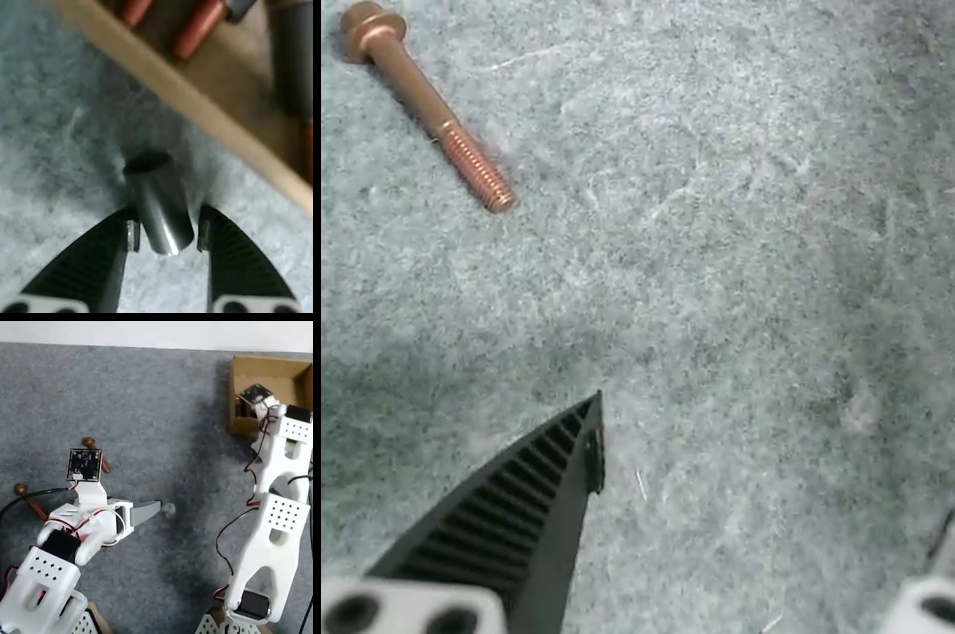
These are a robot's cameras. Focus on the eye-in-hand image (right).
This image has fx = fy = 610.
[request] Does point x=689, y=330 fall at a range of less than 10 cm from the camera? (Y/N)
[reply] N
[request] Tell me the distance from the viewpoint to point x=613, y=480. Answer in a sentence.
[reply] The camera is separated from point x=613, y=480 by 18.0 cm.
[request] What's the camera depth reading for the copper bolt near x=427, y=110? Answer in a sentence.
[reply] The estimated depth of the copper bolt near x=427, y=110 from the camera is 18.9 cm.
